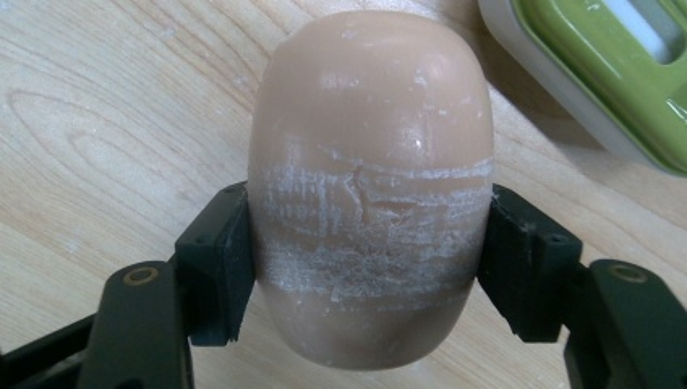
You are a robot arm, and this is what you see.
The depth of point (379, 62) is 6.5 centimetres.
The distance from the camera to point (593, 146) comes out to 12.5 centimetres.
distance from point (305, 20) to point (593, 146) is roughly 10.9 centimetres
Comparing point (349, 154) with point (305, 20), the nearer to the camera is point (349, 154).
For point (613, 310) versus point (302, 25), the deeper object is point (302, 25).
In the real scene, point (302, 25) and point (230, 167) are separated by 5.4 centimetres, point to point.
From the look of it, point (230, 167) is 12.6 centimetres from the camera.
